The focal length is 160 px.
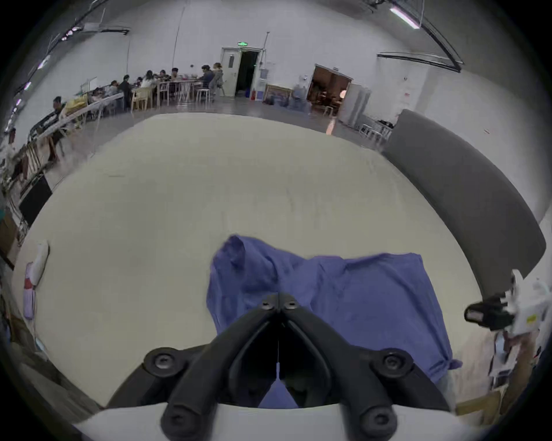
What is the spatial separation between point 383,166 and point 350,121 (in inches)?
236.57

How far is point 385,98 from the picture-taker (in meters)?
5.056

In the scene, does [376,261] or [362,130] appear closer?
[376,261]

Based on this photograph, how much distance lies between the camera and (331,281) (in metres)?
0.307

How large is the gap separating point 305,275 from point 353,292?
11.1 cm

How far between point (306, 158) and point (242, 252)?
55.6cm

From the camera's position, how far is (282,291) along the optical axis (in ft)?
0.905

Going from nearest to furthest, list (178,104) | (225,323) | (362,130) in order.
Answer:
(225,323) < (178,104) < (362,130)

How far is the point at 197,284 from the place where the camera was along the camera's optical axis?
0.250 meters

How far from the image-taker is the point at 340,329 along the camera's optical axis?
240 millimetres

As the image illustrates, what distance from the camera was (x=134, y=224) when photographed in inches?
11.42

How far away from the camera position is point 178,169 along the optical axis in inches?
18.04

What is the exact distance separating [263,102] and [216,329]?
667.9cm

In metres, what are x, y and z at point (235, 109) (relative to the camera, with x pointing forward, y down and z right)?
(3.571, -2.862, -1.032)

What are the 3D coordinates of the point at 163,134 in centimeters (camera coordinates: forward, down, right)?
(64.7, -44.7, -58.1)

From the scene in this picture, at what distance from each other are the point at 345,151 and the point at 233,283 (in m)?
1.030

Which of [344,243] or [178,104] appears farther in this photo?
[178,104]

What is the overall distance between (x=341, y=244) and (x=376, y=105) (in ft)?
27.831

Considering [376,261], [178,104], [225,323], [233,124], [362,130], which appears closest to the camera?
[225,323]

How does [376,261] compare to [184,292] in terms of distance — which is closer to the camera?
[184,292]

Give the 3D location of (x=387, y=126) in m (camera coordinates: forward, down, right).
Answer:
(4.101, -3.130, 3.727)

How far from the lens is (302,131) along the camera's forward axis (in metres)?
1.038

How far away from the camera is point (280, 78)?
473.4 centimetres
